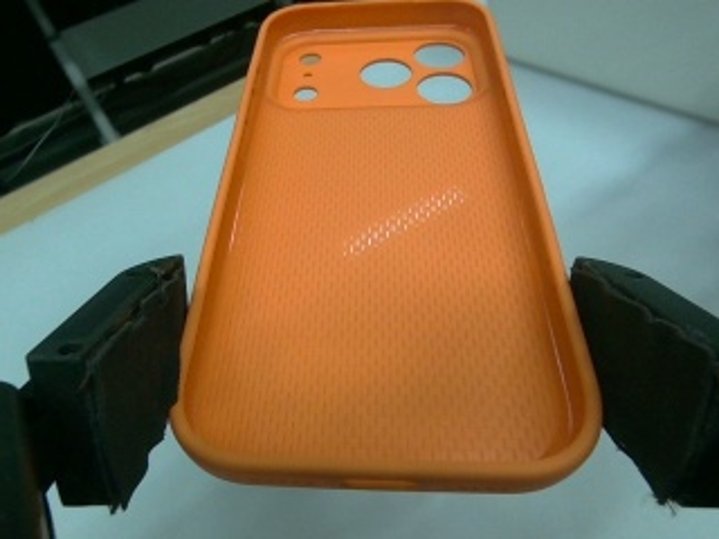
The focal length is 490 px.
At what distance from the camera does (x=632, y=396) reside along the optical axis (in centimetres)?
7.8

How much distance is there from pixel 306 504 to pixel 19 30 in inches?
63.61

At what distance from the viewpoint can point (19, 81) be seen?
4.508 feet

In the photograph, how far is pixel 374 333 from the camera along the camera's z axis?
4.03 inches

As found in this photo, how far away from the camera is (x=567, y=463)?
0.262ft

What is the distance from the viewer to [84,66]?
56.25 inches

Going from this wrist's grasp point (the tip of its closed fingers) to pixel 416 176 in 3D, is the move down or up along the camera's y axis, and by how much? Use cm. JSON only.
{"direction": "up", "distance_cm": 3.3}

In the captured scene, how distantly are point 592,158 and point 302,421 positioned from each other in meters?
0.284

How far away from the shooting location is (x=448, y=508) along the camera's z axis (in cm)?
18.5

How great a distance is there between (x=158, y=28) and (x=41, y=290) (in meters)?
1.488

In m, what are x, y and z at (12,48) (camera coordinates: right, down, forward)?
(-0.976, -0.623, 1.305)

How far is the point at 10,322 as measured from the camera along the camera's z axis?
280 millimetres

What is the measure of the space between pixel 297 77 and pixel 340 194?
6.1cm

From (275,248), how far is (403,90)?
7.5 cm

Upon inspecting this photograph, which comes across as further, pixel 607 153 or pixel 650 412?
pixel 607 153

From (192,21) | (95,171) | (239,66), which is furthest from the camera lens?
(239,66)

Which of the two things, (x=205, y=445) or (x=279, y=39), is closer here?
(x=205, y=445)

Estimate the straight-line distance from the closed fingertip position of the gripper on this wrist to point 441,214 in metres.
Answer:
0.029

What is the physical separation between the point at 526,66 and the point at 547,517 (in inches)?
13.24

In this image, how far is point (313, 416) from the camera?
0.093 metres

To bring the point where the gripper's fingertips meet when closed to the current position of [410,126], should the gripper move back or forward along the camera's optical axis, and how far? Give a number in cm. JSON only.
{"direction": "forward", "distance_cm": 3.3}

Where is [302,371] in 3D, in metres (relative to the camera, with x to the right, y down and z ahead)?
(-0.012, 0.021, 0.098)

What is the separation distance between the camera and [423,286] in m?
0.108

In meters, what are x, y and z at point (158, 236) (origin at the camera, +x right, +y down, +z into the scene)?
(-0.133, -0.022, 0.315)

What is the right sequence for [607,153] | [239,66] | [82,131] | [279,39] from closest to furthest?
[279,39]
[607,153]
[82,131]
[239,66]

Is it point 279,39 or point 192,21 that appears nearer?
point 279,39

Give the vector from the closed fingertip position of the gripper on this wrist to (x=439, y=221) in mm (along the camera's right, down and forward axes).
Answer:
(17, -20, 7)
